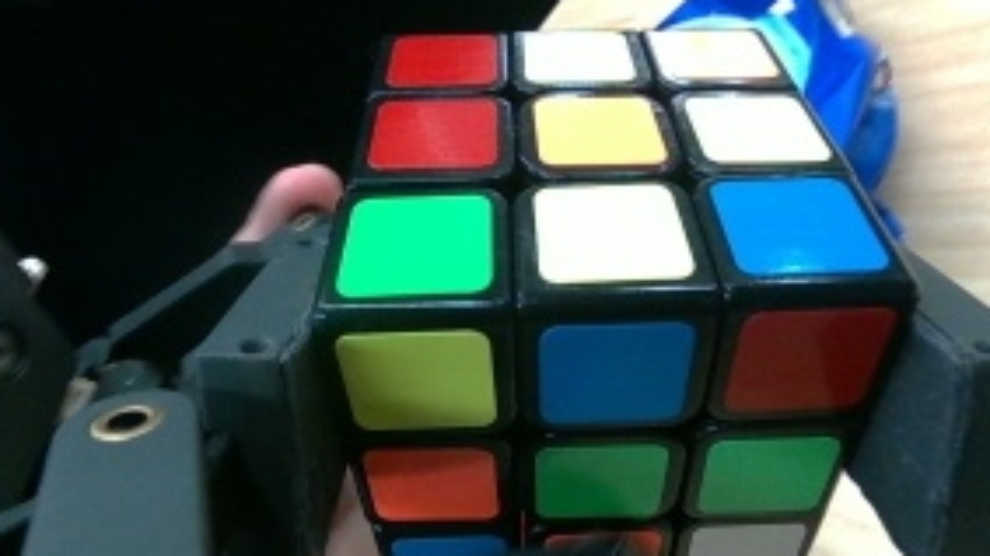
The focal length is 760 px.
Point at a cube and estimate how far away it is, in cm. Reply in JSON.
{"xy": [606, 229], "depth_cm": 7.6}
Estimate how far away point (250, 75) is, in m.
1.081
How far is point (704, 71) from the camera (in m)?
0.098
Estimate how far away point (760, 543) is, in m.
0.092
